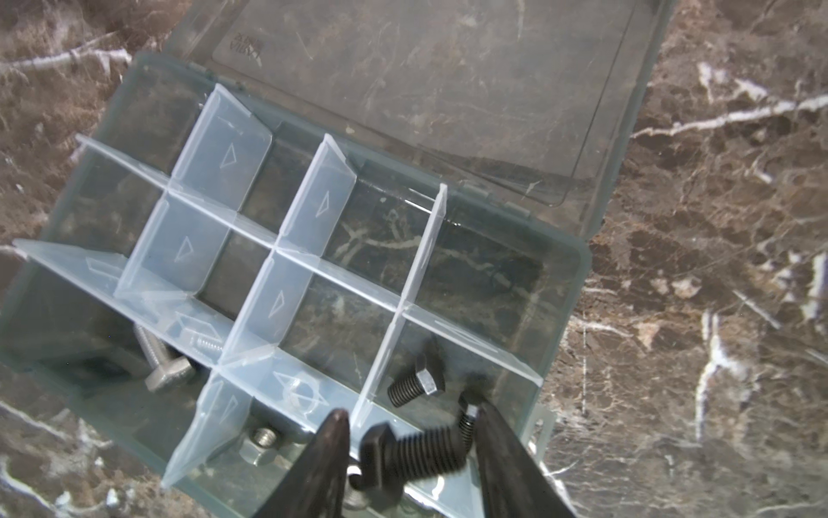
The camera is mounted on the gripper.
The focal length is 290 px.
[request] Lateral offset, tool tip to the black screw seen at [424, 382]? Tell me briefly.
[reply] Roughly 0.007m to the right.
[request] Lateral offset, tool tip to the lid seen at [498, 90]? Tell me briefly.
[reply] Roughly 0.063m to the right.
[request] Tell me whether the lid seen at [498, 90] is above or below the gripper axis in the wrist view, and how far. Tell me briefly.
[reply] Approximately 0.093m up.
[request] Approach-axis distance from fingertips to the lid seen at [498, 90], please. Tell me briefly.
[reply] It's 0.173m.
[request] how far away is the black screw seen at [424, 382] from the camera in this shot
Tell me briefly.
[reply] The depth is 0.167m.
